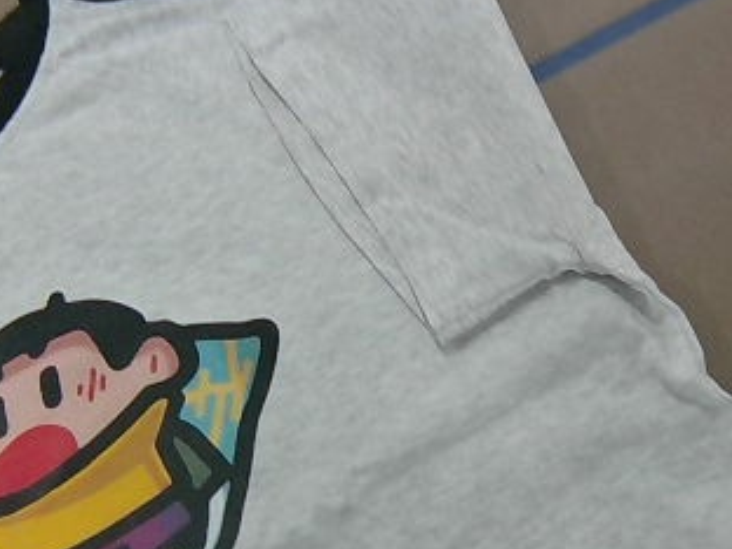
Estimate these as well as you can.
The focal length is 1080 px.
(1) Between the surface at column 395, row 69 and the surface at column 552, row 327, what's closest to the camera?
Solution: surface at column 552, row 327
(2) I want to know how far the surface at column 202, row 247 is from the camera. (Unit: inches) Digits only.
Solution: 19.7
(3) Which has the larger distance to the camera, the surface at column 38, row 479 or the surface at column 669, row 329?
Solution: surface at column 38, row 479
(4) Tell me the distance between the surface at column 395, row 69 and the surface at column 195, row 432. (Unit: inches) Digits only.
Solution: 7.3
